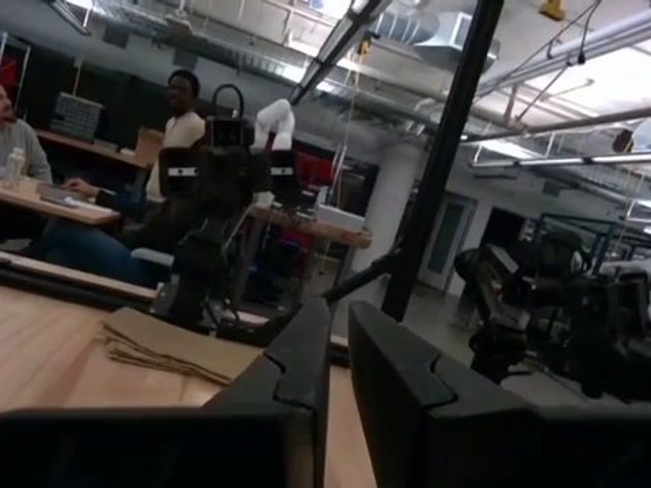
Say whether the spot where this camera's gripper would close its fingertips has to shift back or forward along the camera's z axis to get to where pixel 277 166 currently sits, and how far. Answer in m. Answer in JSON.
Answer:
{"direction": "forward", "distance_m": 0.505}

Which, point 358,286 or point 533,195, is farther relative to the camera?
point 533,195

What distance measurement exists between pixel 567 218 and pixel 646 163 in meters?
1.028

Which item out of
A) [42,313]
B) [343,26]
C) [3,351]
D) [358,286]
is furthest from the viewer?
[343,26]

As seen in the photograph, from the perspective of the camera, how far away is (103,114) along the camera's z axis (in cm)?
460.0

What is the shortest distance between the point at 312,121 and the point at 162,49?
6.150 feet

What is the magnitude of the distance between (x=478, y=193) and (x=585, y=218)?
1.363 m

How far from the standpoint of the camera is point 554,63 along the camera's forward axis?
387.5 centimetres

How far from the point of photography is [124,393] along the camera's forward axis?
1.632 feet

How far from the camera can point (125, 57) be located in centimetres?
466.9

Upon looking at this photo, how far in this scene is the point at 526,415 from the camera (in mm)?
40

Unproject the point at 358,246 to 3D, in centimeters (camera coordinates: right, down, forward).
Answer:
(20.1, 1.3, 275.8)

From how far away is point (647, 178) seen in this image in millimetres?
5573

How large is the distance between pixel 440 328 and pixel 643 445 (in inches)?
227.85

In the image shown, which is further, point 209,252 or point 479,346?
point 479,346

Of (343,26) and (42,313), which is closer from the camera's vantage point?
(42,313)

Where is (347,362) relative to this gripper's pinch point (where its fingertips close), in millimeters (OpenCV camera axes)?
(38, 209, 741)

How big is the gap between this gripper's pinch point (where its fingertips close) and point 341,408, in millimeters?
590

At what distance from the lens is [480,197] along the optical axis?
5.868 meters

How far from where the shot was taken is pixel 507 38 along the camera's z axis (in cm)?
393.6

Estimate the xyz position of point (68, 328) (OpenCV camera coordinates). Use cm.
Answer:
(-37.3, 12.3, 61.2)

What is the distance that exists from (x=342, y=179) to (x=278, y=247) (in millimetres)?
1891

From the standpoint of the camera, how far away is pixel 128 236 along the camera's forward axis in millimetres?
1955

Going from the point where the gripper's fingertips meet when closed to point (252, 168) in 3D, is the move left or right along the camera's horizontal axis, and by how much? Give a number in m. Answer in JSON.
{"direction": "left", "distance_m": 0.097}

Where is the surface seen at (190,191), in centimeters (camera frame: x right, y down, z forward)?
(-17.4, -6.7, 55.6)

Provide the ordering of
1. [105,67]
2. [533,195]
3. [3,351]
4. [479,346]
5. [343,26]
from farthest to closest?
[533,195]
[105,67]
[343,26]
[479,346]
[3,351]

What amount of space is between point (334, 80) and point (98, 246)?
159.30 inches
